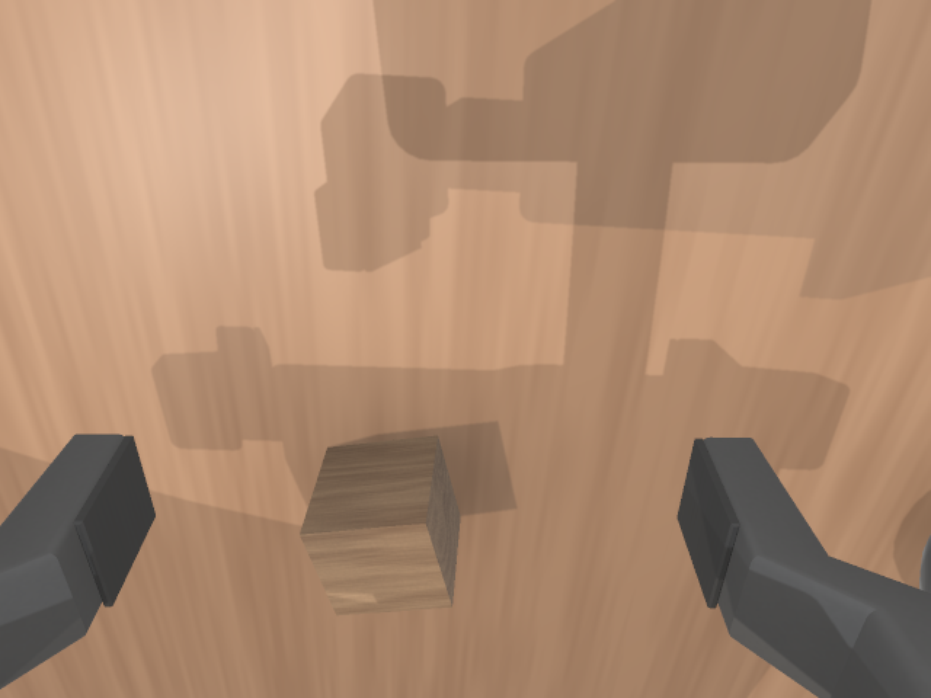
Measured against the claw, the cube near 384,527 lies left.
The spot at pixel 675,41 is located ninety-one millimetres from the end effector's fingertips.
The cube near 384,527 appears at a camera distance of one hundred seventy millimetres.
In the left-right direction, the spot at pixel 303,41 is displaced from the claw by twenty-two millimetres left.
